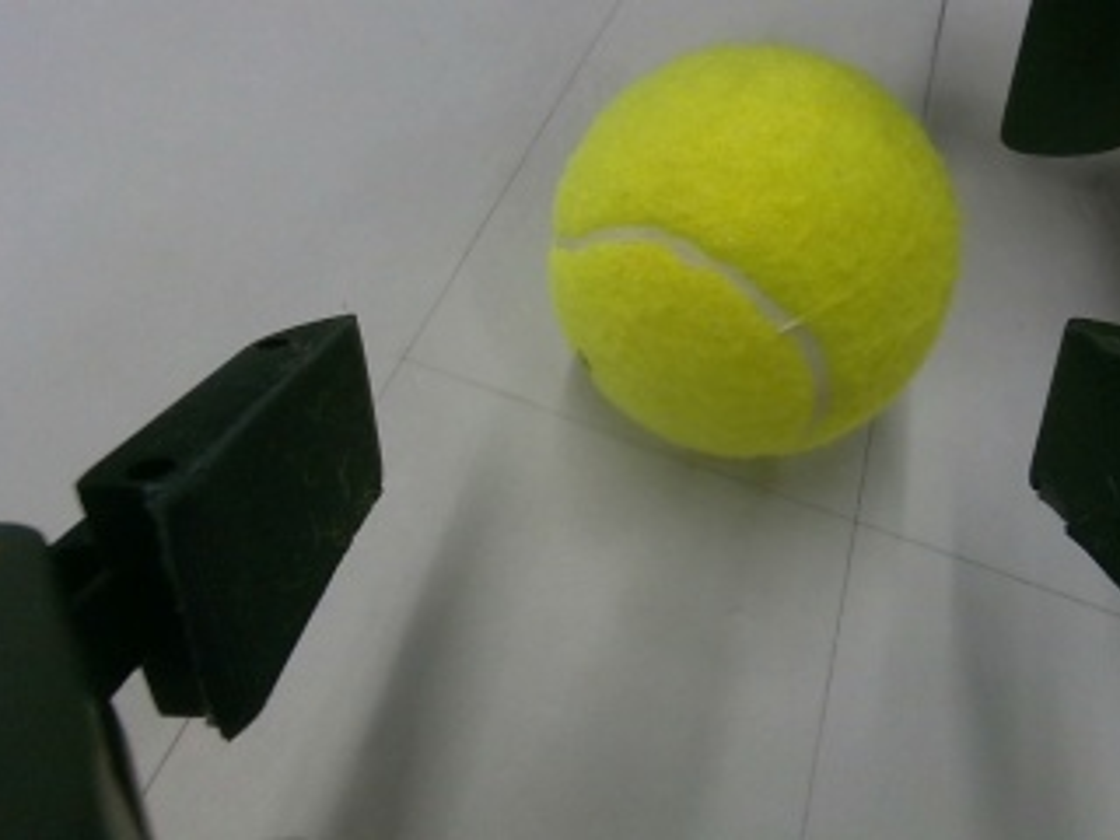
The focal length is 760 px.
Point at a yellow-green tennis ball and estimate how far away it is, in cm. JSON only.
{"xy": [754, 253], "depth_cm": 9.9}
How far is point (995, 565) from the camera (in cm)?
14.7
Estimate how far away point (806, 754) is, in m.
0.12
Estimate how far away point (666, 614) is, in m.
0.13
